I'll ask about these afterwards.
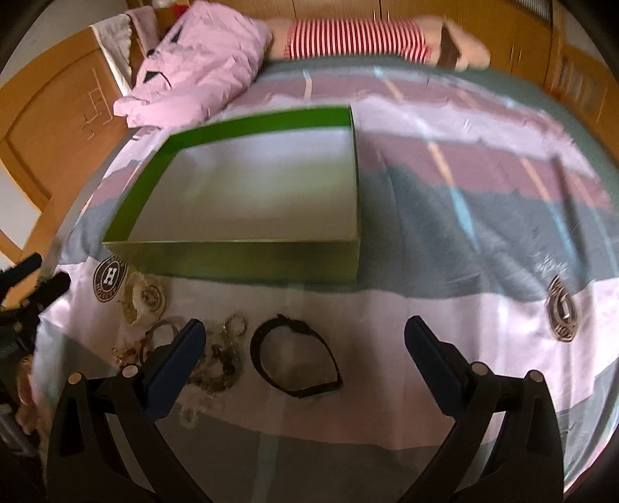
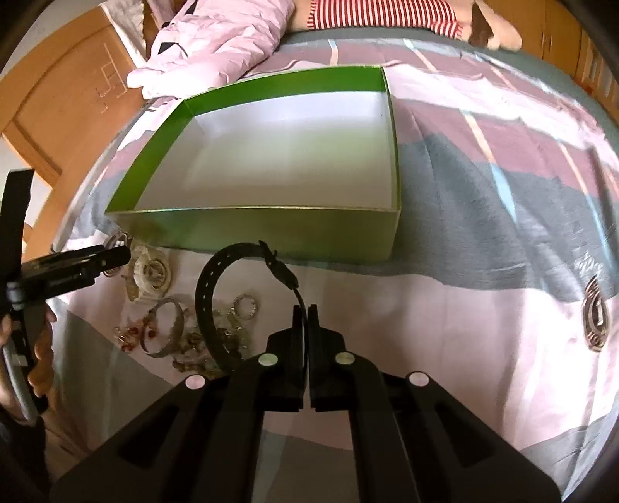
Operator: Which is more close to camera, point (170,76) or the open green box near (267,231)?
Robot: The open green box near (267,231).
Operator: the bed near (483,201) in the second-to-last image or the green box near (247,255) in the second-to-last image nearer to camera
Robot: The green box.
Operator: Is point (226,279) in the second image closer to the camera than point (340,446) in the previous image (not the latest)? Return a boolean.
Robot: False
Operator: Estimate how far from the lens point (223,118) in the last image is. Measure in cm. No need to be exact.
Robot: 29 cm.
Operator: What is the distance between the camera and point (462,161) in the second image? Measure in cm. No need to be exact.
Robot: 17 cm.
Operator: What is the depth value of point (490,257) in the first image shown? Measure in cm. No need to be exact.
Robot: 20 cm.
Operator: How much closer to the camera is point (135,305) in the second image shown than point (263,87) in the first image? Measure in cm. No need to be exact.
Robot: 31 cm.
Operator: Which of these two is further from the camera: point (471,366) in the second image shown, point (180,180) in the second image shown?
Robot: Point (180,180) in the second image shown.
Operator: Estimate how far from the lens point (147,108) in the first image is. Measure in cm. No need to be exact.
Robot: 40 cm.
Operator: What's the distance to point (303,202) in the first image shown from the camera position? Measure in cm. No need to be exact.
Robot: 27 cm.
